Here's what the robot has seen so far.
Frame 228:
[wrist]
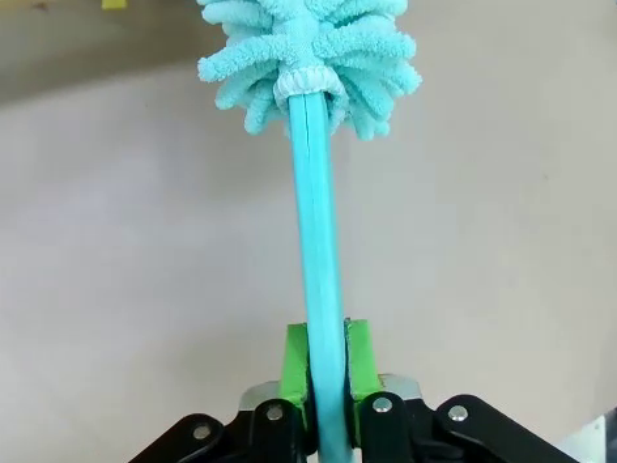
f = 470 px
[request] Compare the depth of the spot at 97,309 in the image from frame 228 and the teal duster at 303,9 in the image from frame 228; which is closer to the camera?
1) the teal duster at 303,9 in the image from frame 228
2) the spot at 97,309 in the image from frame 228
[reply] 1
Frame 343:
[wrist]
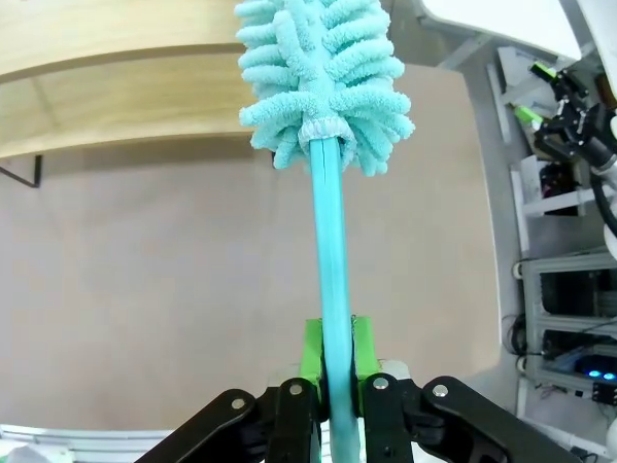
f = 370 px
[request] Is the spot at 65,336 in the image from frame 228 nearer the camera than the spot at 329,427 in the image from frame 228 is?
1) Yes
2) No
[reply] 2
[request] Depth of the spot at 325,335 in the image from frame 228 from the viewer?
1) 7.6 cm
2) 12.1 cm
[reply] 2
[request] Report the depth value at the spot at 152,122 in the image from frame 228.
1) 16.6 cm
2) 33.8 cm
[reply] 2
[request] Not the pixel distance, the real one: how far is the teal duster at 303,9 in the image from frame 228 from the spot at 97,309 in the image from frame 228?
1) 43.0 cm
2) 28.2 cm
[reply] 2
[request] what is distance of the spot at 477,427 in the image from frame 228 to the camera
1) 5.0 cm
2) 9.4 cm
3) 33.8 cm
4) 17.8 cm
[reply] 2
